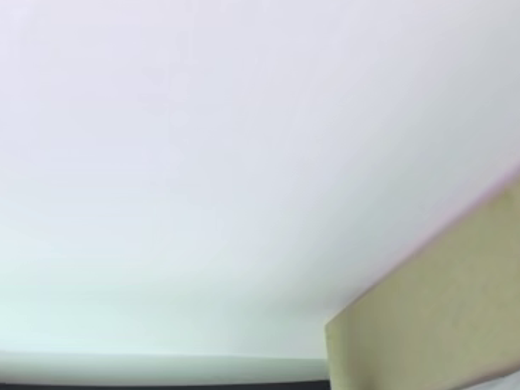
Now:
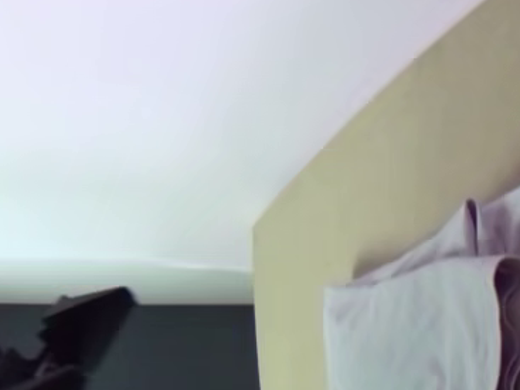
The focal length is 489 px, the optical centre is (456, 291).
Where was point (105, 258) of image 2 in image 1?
[174, 354]
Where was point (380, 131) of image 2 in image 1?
[460, 261]
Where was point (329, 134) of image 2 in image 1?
[404, 254]
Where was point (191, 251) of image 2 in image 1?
[261, 346]
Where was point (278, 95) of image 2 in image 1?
[360, 229]
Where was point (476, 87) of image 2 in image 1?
out of view
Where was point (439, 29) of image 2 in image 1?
[510, 173]
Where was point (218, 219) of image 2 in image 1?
[292, 321]
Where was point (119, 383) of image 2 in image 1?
out of view
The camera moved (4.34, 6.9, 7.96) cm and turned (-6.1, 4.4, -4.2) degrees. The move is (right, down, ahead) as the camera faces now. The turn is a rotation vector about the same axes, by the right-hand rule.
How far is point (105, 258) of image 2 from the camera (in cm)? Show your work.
Same point in image 1: (174, 354)
Lens distortion: too large to triangulate
Depth: about 92.9 cm
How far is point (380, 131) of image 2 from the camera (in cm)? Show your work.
Same point in image 1: (460, 261)
Lens distortion: too large to triangulate
Depth: about 47.6 cm
